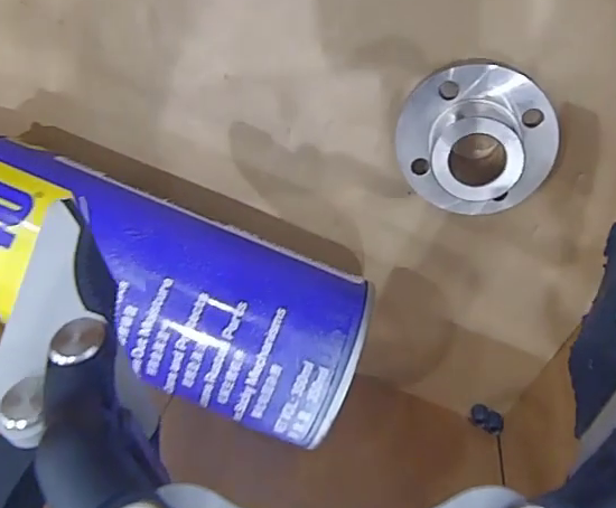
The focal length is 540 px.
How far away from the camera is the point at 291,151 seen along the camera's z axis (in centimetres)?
20.7

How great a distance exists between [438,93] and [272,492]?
153 millimetres

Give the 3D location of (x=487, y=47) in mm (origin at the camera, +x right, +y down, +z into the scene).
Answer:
(61, -70, 170)

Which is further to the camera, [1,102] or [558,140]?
[1,102]

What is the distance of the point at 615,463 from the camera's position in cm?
6.7

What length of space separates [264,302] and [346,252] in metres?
0.054

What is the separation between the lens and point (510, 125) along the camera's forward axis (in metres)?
0.162

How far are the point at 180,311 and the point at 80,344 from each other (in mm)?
93

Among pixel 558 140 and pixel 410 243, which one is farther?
pixel 410 243

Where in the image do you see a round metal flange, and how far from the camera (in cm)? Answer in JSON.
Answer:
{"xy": [475, 135], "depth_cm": 18.0}

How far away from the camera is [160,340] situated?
0.184m

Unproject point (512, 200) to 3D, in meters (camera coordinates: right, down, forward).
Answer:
(0.075, -0.019, 0.190)

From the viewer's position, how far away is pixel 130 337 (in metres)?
0.185

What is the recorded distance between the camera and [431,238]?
0.703ft

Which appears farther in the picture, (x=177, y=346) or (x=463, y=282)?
(x=463, y=282)

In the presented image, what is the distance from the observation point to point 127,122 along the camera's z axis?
21.6cm

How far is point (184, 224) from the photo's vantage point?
195mm

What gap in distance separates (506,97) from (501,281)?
8.1cm
